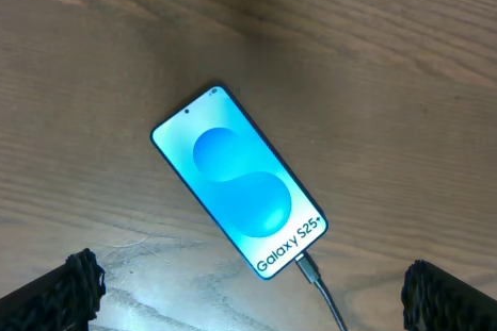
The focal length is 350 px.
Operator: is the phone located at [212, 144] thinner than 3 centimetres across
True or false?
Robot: False.
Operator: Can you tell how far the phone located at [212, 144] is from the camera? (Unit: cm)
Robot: Looks like 28.5 centimetres.
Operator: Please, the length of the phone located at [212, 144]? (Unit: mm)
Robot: My estimate is 155 millimetres.
